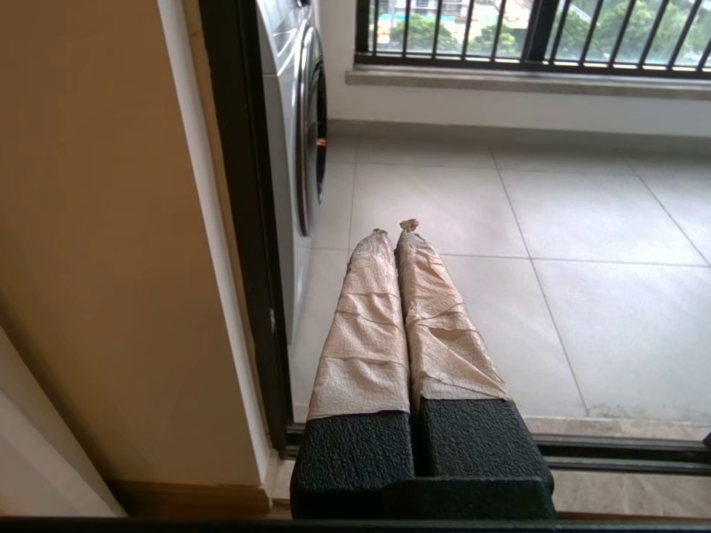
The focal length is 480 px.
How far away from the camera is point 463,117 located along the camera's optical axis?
2.208 metres

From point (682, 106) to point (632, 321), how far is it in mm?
1227

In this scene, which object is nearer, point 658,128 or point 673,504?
point 673,504

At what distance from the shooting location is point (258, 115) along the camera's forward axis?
0.584m

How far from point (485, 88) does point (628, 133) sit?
0.682m

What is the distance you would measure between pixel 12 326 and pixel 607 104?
226.8 cm

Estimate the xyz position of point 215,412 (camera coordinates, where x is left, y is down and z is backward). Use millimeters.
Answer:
(243, 254, -824)

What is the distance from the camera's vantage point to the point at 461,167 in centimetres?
203.4

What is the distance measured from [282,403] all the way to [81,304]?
420 mm

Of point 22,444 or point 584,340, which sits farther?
point 584,340

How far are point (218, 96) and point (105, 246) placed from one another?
0.239 m

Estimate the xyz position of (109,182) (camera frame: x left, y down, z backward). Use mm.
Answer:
(279, -95, -541)

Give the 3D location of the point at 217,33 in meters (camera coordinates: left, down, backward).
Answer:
(0.146, -0.247, -0.509)

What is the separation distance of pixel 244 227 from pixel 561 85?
1879 mm

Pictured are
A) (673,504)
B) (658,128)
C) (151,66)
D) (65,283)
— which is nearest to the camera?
(151,66)

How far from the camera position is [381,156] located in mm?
2100

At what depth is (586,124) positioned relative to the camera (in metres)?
2.158

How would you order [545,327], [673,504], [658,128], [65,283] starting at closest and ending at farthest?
[65,283] → [673,504] → [545,327] → [658,128]

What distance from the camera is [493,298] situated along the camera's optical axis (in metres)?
1.483

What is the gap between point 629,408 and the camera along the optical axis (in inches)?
47.24

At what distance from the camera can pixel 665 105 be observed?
6.799 ft

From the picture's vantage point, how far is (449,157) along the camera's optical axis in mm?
2091

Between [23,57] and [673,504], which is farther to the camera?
[673,504]
